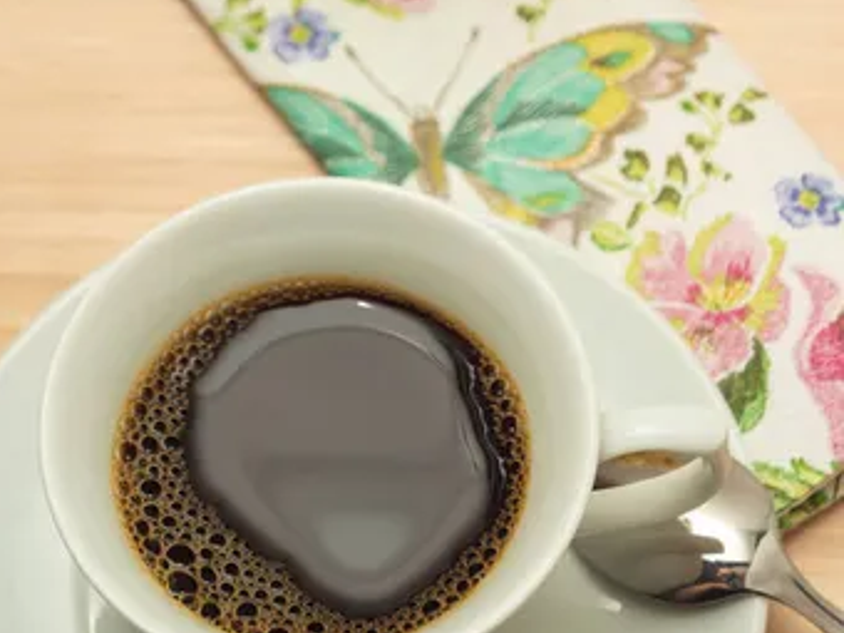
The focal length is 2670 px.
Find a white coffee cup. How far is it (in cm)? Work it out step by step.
Pixel: (410, 269)
Opposite edges: (48, 378), (718, 448)
Span in the image = √((718 - 48)² + (448 - 378)²) = 674 px
Actual span ≈ 10.0 cm
Distance = focal length × actual span / span in the image = 2670 × 10.0 / 674 = 39.6 cm
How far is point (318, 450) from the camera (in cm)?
41.5
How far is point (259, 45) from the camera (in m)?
0.485
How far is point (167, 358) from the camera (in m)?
0.416
